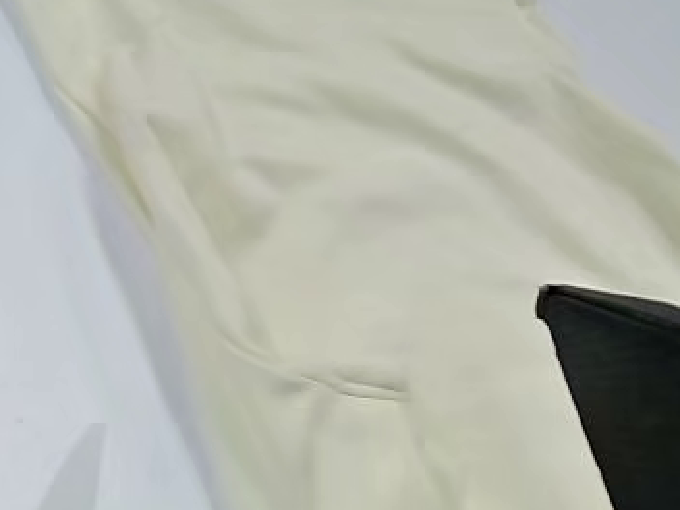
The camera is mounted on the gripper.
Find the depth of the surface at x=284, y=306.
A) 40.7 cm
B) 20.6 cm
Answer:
B
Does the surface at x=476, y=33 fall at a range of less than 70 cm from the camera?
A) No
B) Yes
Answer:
B
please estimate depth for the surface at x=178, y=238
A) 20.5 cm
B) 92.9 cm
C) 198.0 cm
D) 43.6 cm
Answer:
A
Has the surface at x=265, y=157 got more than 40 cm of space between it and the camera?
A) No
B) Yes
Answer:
A
